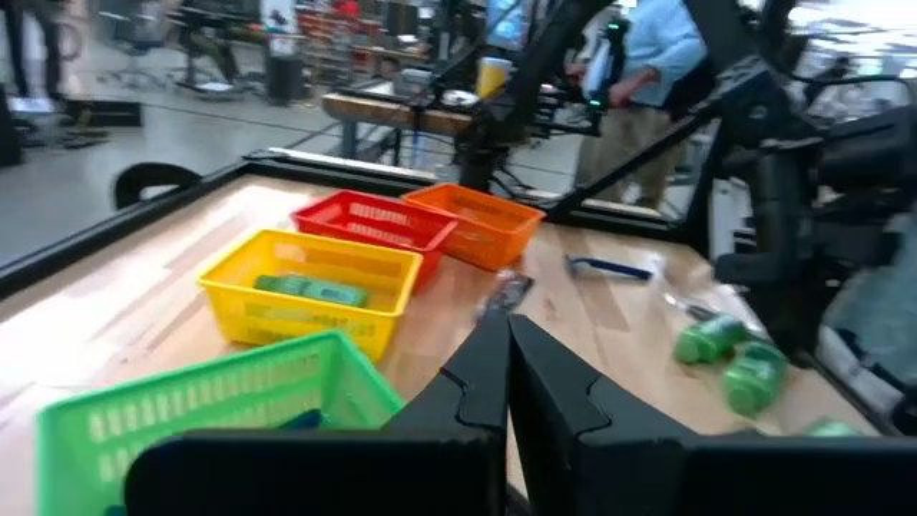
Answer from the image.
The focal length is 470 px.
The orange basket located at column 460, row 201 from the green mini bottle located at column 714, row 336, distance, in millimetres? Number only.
412
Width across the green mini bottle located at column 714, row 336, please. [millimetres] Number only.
44
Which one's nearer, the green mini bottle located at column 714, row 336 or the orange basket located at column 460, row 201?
green mini bottle
